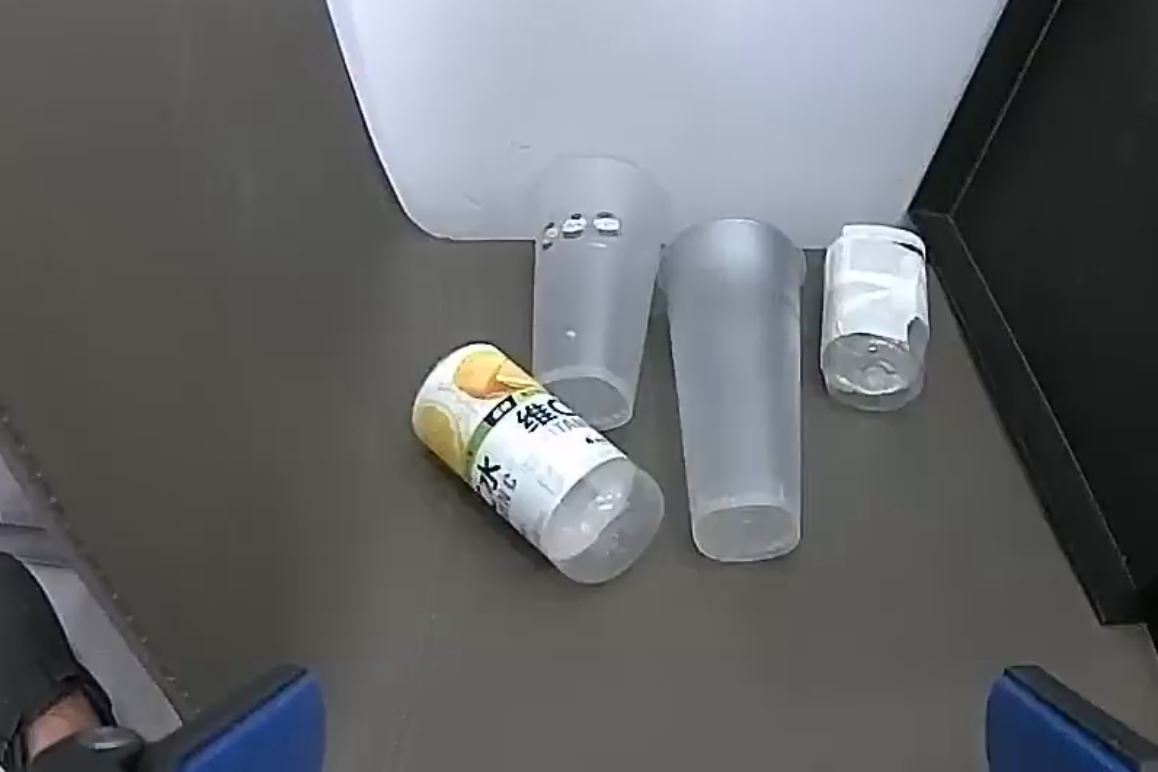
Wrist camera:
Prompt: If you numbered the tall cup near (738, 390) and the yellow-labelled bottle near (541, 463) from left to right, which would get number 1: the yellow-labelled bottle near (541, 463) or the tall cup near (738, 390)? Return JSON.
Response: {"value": "the yellow-labelled bottle"}

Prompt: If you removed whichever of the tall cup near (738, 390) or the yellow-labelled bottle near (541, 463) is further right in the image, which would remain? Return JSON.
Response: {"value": "the yellow-labelled bottle"}

